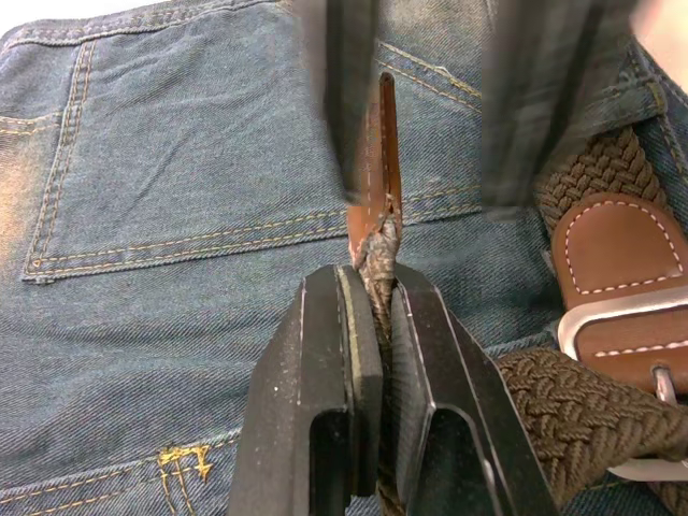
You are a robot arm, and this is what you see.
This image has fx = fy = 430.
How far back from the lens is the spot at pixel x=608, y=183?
Approximately 132 mm.
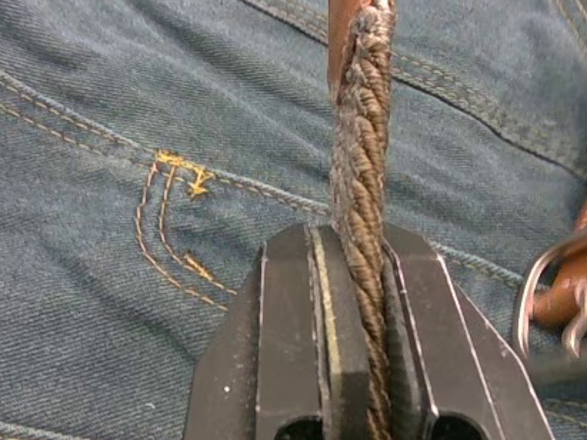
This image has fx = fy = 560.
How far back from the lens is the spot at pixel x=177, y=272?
Approximately 153 mm.
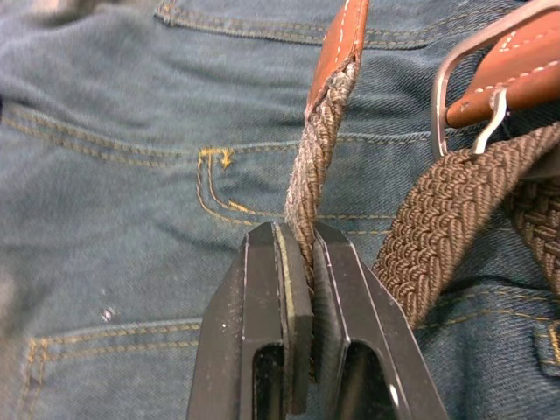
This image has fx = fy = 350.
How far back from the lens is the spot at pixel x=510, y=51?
Approximately 105 mm.
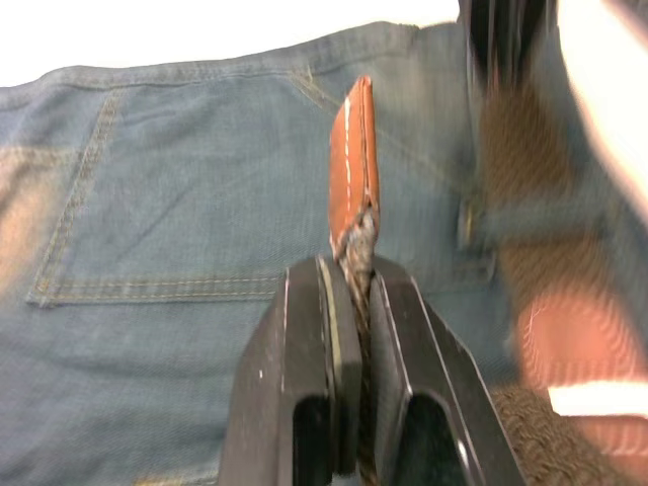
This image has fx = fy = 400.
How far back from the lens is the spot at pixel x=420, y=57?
Approximately 220 mm.
